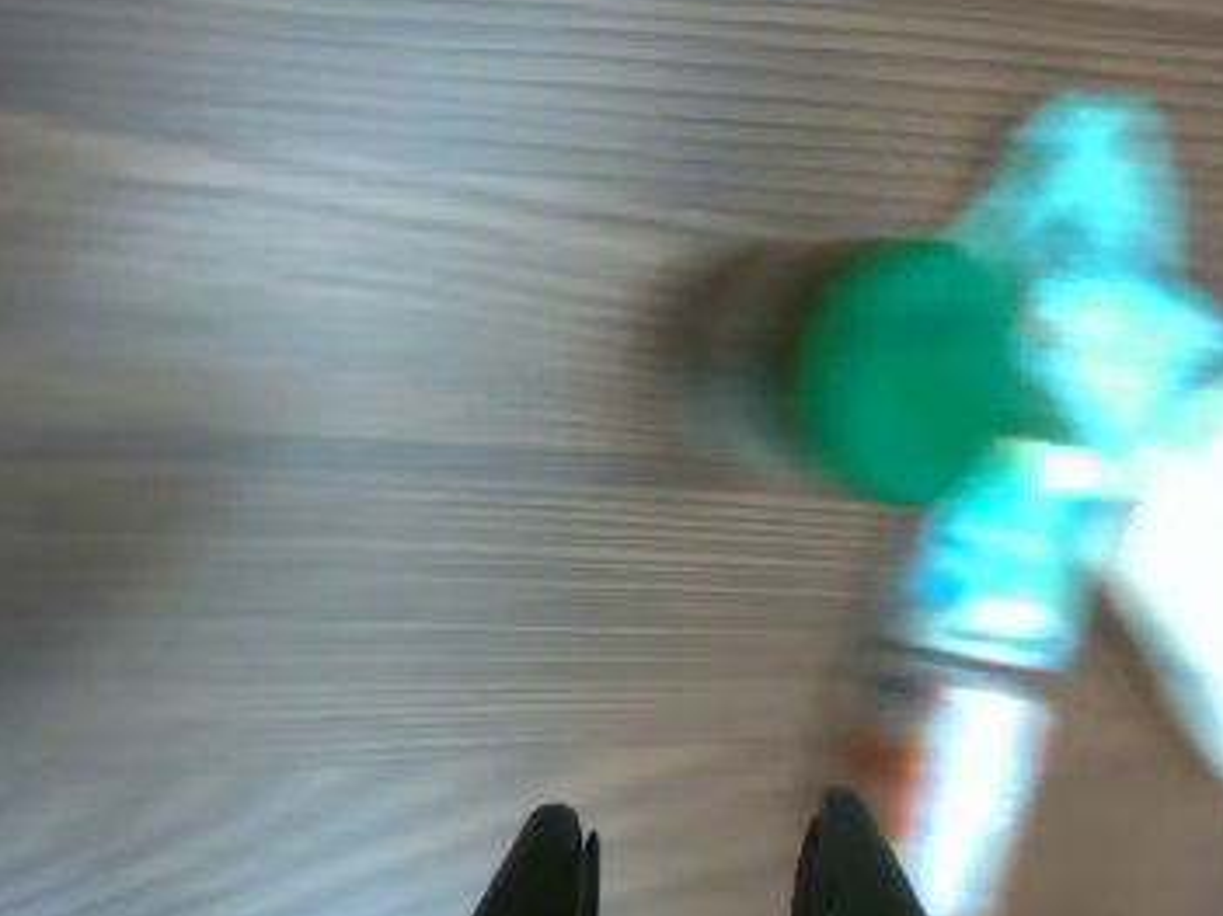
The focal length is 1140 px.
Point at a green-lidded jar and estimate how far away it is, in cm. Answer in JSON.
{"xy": [851, 339], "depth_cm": 26.0}
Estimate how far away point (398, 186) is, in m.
0.292
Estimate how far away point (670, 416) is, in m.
0.336
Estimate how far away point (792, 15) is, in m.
0.331
